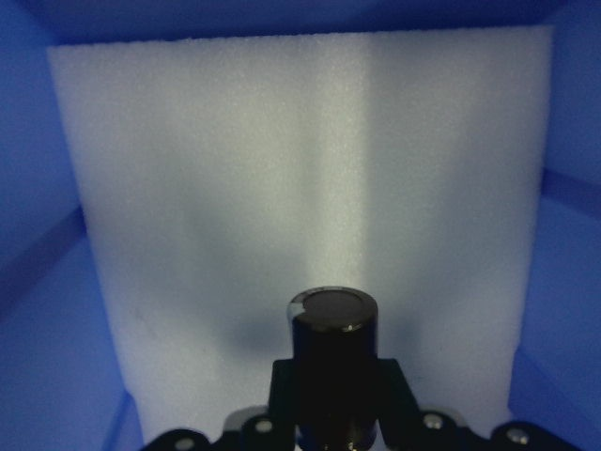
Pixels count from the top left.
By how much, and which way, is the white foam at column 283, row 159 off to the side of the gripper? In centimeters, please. 2.0cm left.
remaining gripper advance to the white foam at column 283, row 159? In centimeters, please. The white foam at column 283, row 159 is 2.7cm ahead.
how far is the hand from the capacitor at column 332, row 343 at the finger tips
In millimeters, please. approx 31mm
